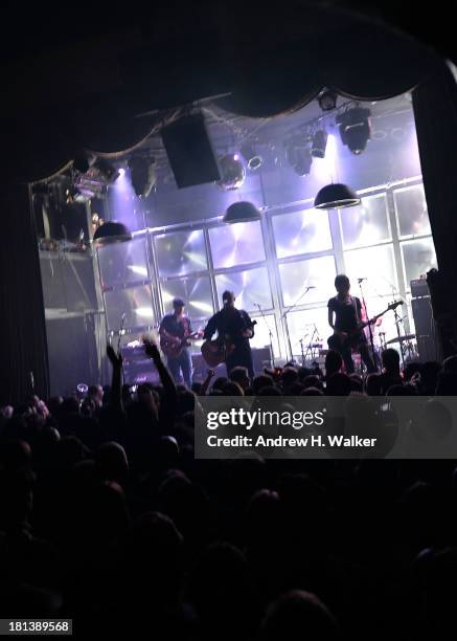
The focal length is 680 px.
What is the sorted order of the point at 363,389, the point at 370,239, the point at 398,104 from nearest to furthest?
the point at 363,389
the point at 398,104
the point at 370,239

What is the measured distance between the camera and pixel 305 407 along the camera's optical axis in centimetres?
438

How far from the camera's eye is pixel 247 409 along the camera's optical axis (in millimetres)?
4410

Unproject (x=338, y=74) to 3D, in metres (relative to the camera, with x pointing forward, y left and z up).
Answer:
(7.20, -1.16, 2.59)

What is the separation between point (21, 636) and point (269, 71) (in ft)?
21.9

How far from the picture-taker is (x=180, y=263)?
574 inches

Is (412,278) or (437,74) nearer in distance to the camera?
(437,74)

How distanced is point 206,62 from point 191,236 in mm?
7087

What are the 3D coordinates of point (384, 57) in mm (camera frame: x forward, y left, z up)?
(7117, -1624, 2741)

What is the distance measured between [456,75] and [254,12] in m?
6.09

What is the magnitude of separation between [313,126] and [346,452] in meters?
9.20

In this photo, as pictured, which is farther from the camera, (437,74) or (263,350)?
(263,350)

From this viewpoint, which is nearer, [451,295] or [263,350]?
[451,295]

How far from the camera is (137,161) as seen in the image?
10430mm

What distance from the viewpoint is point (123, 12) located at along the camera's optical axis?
7.43 metres

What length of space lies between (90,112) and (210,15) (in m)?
1.88

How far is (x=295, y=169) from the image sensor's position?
12328 mm

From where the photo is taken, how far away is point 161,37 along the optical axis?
7.76 meters

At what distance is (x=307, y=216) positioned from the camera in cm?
1395

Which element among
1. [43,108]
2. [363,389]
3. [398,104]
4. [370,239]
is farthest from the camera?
[370,239]

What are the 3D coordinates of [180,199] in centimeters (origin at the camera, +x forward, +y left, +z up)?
(1455, 102, 257)

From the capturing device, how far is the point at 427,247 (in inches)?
517

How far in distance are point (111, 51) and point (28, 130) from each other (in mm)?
1522
